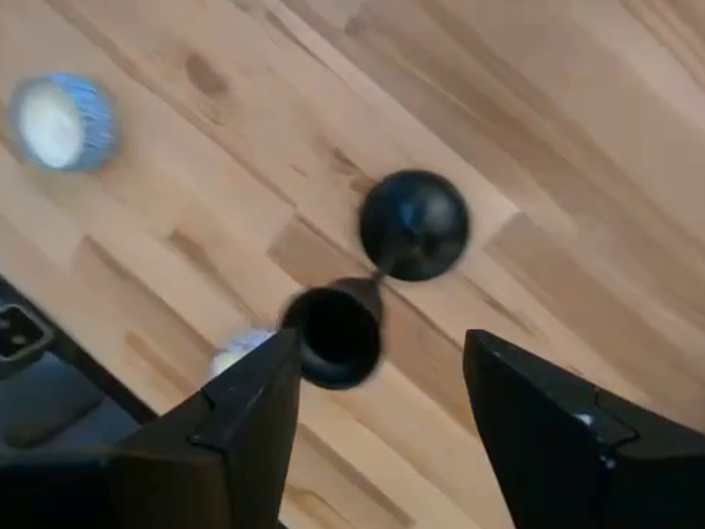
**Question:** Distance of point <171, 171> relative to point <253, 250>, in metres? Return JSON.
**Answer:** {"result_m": 0.08}

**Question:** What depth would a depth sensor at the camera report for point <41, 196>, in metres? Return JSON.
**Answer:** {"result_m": 0.36}

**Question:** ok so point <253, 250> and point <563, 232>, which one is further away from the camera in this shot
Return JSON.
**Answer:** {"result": "point <253, 250>"}

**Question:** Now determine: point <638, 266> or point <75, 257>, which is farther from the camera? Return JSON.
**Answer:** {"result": "point <75, 257>"}

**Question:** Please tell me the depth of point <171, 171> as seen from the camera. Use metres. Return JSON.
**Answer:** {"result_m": 0.33}

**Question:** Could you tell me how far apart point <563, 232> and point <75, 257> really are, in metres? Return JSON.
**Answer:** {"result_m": 0.35}

